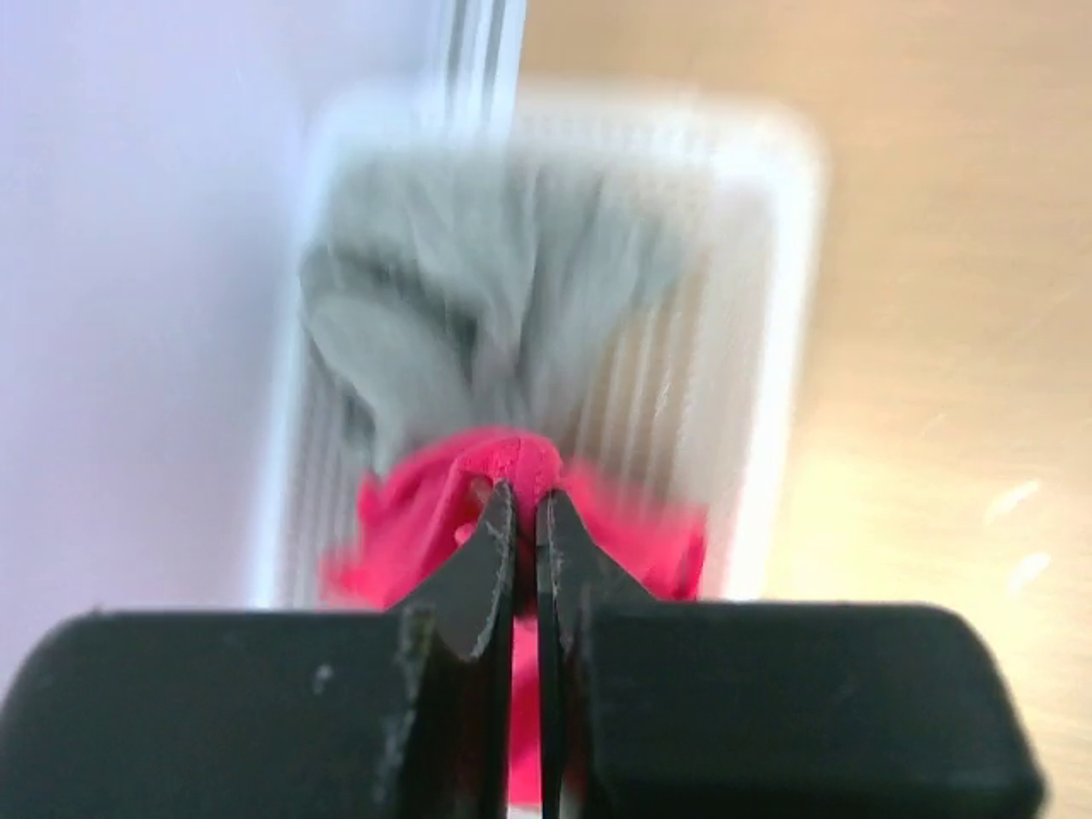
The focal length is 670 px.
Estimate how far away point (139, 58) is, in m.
0.249
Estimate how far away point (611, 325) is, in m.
0.401
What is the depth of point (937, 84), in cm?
37.8
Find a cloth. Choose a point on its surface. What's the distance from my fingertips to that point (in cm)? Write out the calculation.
Where the fingertips would meet: pixel (532, 495), depth ~ 14.9 cm
Cloth: pixel (471, 280), depth ~ 35.9 cm
Ahead = object depth - fingertip depth = 35.9 - 14.9 = 21.0 cm
Right of the fingertips ~ -3.7 cm
Down from the fingertips ~ -8.9 cm
Distance = sqrt(ahead**2 + right**2 + down**2) = sqrt(21.0**2 + (-3.7)**2 + (-8.9)**2) = 23.1 cm
